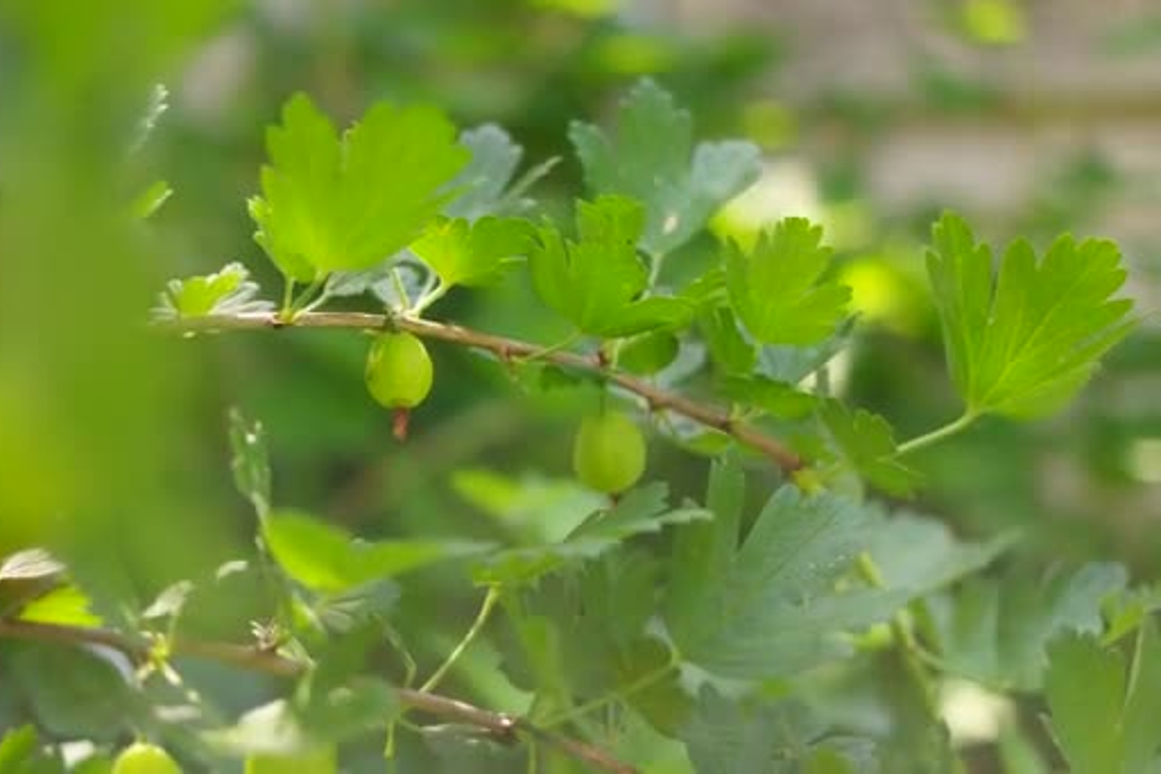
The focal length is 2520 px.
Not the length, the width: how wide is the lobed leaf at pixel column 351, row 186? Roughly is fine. 4 cm.
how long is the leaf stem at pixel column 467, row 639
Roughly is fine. 2 cm.
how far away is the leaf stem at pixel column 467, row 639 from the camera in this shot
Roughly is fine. 45 cm.
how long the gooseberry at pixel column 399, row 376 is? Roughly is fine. 2 cm.
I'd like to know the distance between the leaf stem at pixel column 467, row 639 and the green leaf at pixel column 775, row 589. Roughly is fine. 6 cm.
